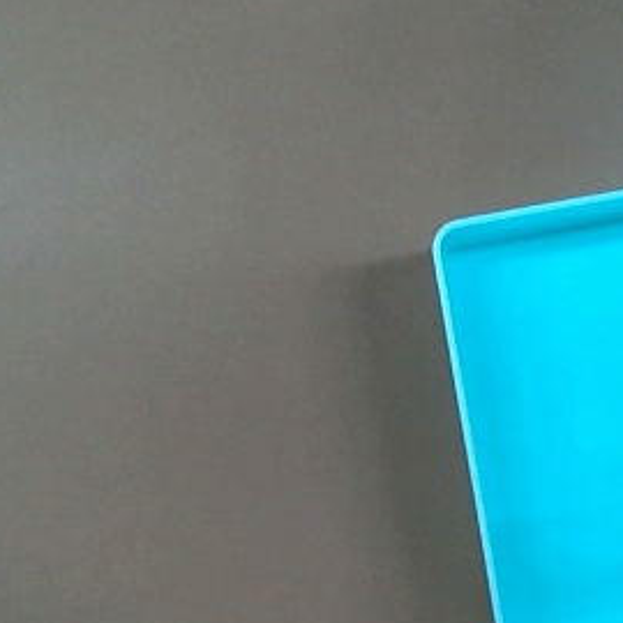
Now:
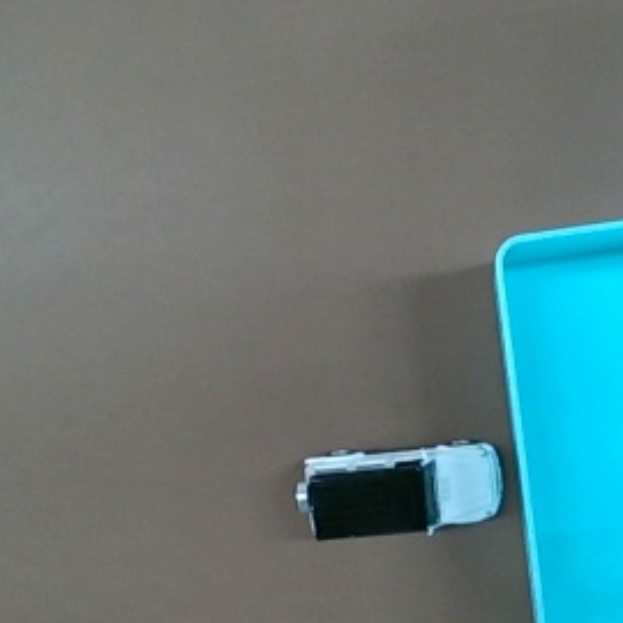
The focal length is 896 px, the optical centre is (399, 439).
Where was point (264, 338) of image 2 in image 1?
[210, 326]
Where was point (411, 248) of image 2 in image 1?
[359, 230]
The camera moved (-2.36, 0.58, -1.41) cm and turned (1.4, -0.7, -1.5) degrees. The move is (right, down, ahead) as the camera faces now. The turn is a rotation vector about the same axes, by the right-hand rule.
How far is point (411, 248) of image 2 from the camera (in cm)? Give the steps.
In image 1: (359, 230)
Lens distortion: small
Corrected for the turn = (359, 230) rotated by (-1.4, 0.7, 1.5) degrees = (375, 252)
Shift in x = 375 − 411 = -36 px
Pixels from centre = 375 − 399 = -24 px
Depth = (focal length × move right − pixels from centre × move ahead) ÷ shift = (896 × (-2.36) − (-24) × (-1.41)) ÷ (-36) = (-2114.56 − 33.84) ÷ (-36) = -2148.4 ÷ (-36) = 59.7 cm
